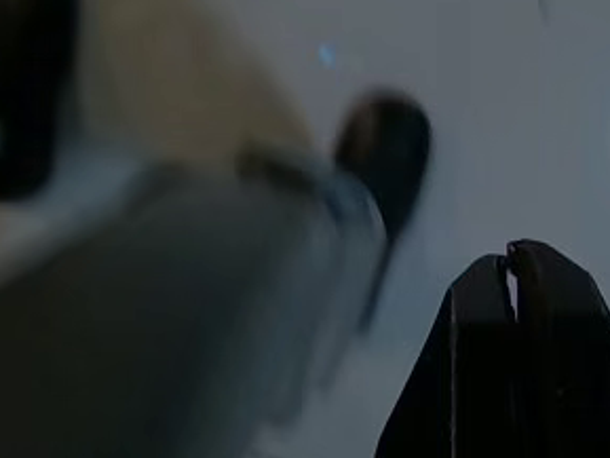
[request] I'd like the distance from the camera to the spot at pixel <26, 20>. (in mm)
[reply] That's 595 mm.
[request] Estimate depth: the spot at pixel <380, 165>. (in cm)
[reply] It's roughly 58.1 cm from the lens.
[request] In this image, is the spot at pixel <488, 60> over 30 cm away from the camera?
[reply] Yes.
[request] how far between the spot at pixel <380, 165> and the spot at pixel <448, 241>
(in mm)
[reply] roughly 76 mm
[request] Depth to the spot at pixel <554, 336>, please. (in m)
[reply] Roughly 0.082 m.
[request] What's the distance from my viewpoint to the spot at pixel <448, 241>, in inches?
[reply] The camera is 23.8 in from the spot at pixel <448, 241>.
